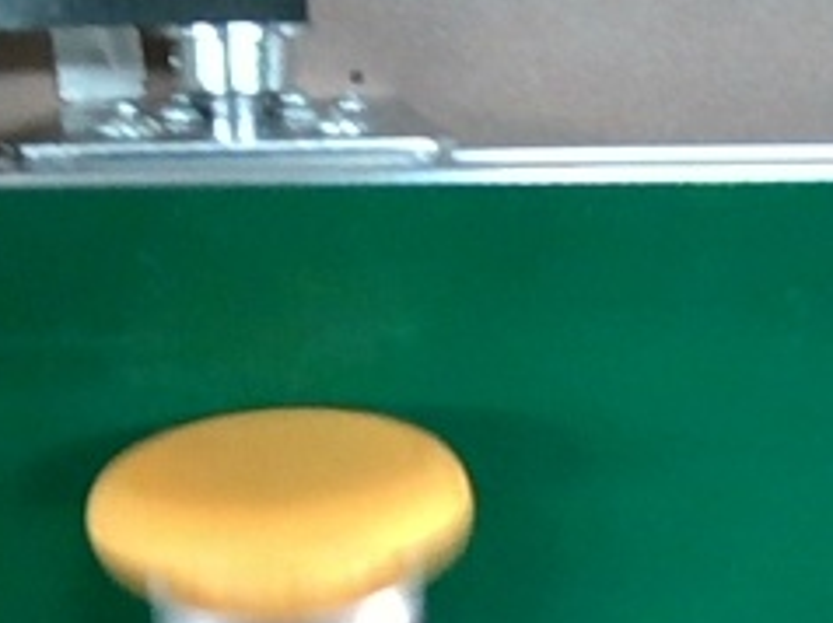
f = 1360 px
**Which side should I shove the yellow button at x=281, y=512 from, right or left, so it slides out of the frame across the more distant side edge?**
left

**Would turning the camera left reduce the error in centring the yellow button at x=281, y=512?**
yes

